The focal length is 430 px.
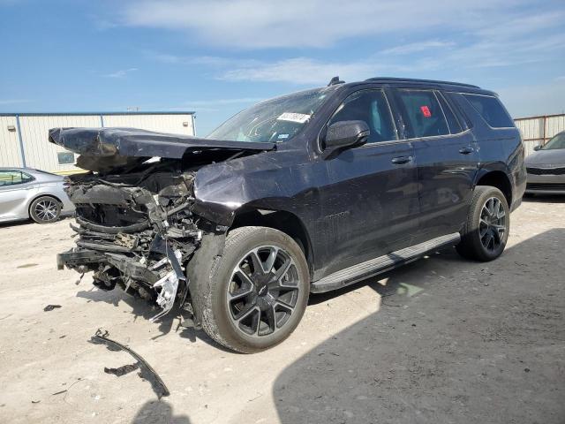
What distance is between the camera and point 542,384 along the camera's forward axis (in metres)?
2.49

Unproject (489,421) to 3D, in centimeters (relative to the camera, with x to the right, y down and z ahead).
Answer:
(106, 107, 220)

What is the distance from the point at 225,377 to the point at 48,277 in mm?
3740

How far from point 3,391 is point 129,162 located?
1731 millimetres

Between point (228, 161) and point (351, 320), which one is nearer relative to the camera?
point (228, 161)

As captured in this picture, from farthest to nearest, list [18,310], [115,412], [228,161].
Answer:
[18,310], [228,161], [115,412]

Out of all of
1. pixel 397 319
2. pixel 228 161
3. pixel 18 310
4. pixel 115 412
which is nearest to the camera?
pixel 115 412

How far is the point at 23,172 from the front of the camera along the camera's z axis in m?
10.3

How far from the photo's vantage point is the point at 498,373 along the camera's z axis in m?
2.65

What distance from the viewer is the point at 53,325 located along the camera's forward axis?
390cm

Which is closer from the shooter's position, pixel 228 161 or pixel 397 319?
pixel 228 161

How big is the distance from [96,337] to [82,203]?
1103mm

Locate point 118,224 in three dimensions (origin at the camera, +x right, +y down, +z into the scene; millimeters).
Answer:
(-1248, 98, 3266)

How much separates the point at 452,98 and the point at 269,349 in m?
3.42

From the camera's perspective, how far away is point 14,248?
295 inches

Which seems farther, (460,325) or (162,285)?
(460,325)

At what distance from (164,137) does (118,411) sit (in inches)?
67.2

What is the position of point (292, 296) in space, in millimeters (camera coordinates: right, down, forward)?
(77, 635, 3229)

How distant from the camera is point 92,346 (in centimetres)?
339

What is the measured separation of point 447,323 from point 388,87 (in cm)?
221

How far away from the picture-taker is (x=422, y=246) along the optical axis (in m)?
4.22

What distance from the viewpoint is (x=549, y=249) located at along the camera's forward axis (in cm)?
529

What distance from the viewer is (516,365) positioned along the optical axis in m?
2.73
